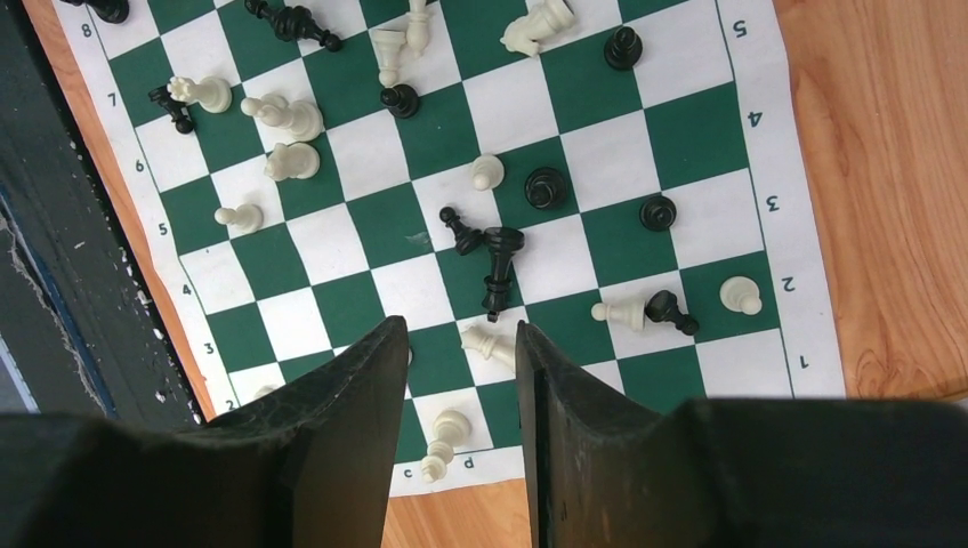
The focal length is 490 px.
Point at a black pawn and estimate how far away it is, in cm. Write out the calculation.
Position in the image: (468, 236)
Opposite edges: (452, 208), (473, 250)
Size in pixels = √((473 − 452)² + (250 − 208)²) = 47 px
True size ≈ 2.3 cm
Distance from the camera = focal length × true size ÷ size in pixels = 490 × 2.3 ÷ 47 = 24.0 cm
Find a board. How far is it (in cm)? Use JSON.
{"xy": [677, 128], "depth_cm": 21.2}
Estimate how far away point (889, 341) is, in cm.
21.4
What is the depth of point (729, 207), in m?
0.21
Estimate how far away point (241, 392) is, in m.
0.29
